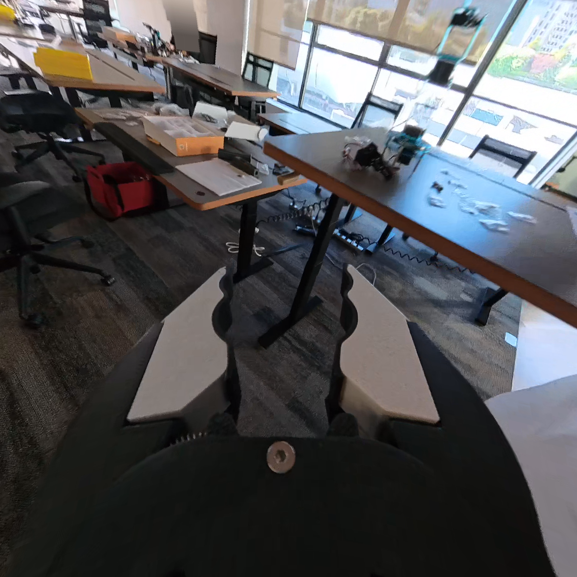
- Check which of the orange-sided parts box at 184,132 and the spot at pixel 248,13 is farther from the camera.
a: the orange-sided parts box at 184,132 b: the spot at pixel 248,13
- b
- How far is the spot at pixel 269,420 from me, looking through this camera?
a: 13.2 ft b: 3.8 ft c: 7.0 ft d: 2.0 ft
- b
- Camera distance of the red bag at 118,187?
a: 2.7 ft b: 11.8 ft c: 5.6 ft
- c
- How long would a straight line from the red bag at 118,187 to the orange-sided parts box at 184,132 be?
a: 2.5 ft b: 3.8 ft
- a
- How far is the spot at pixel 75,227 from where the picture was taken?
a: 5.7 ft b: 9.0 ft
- a
